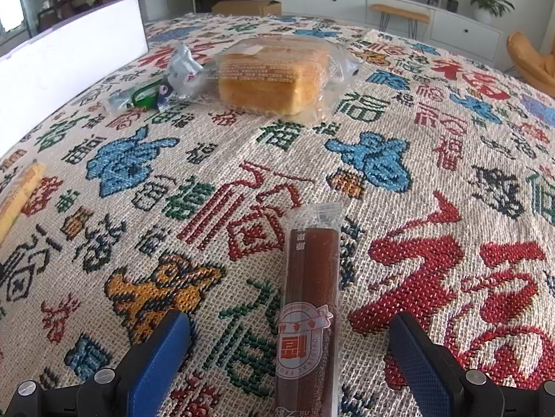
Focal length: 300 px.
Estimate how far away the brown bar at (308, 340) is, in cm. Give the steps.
Physical size ≈ 2.0 cm
Endpoints: (277, 339), (335, 341)
Size in pixels = √((335 − 277)² + (341 − 339)²) = 58 px
Depth = focal length × physical size ÷ size in pixels = 300 × 2.0 ÷ 58 = 10.3 cm
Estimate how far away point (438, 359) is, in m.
0.076
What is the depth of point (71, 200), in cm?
16.8
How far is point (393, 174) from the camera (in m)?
0.176
